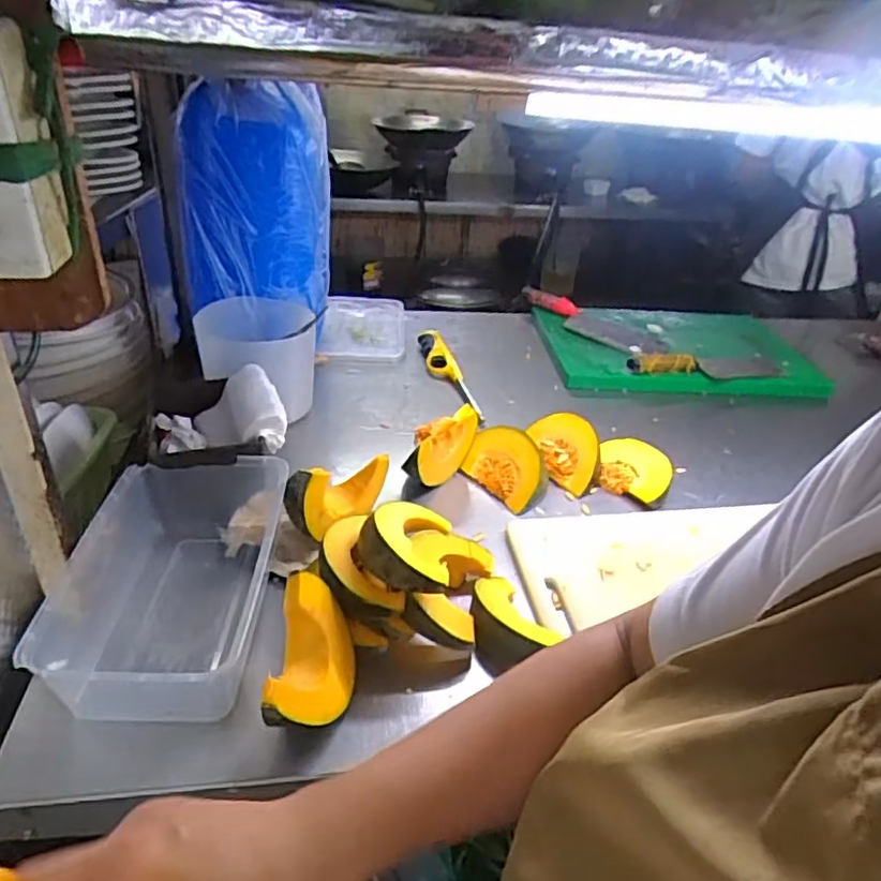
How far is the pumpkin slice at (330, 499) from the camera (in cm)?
67.8
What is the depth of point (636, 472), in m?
0.814
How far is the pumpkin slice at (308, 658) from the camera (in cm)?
51.3
